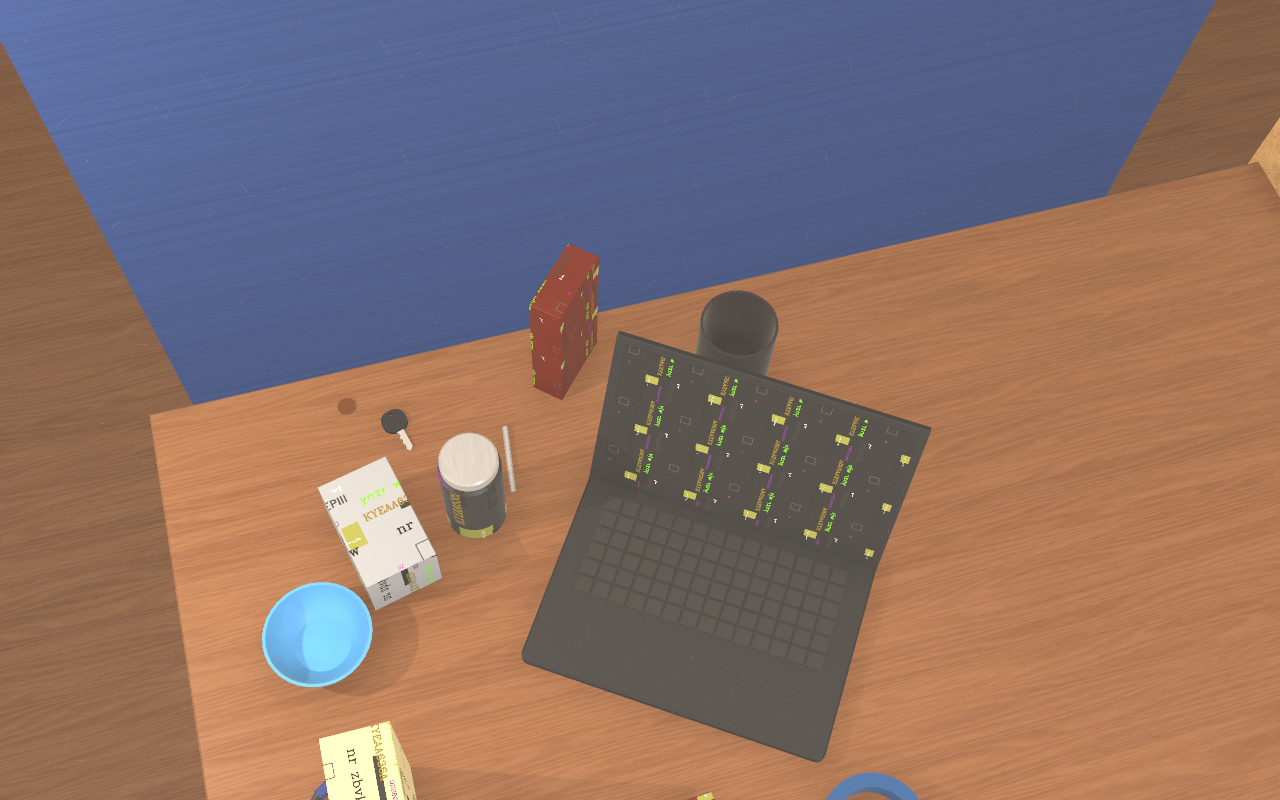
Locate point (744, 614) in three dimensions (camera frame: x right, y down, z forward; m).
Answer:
(0.107, 0.219, 1.437)

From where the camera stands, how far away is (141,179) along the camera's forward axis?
150.9cm

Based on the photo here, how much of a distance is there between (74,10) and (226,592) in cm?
58.1

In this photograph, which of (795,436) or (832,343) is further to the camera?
(832,343)

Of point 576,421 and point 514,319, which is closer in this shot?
point 576,421

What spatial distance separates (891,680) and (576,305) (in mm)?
496

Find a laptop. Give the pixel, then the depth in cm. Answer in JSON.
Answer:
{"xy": [724, 546], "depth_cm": 147.1}

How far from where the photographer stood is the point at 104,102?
1.395 m

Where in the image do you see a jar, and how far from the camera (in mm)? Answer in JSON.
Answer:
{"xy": [472, 485], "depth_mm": 1358}

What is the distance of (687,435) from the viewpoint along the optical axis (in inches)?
56.26

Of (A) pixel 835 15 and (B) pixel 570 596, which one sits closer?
(B) pixel 570 596

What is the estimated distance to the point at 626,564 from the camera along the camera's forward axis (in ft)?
4.779

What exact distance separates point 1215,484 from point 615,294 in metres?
0.843

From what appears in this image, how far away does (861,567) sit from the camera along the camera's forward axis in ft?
4.811

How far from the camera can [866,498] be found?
1.412 m

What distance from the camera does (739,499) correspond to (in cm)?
146.0

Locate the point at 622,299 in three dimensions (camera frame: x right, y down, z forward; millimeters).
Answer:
(-25, -144, 2018)

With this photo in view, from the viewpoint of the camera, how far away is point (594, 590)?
4.732ft

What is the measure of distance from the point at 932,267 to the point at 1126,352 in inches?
9.44
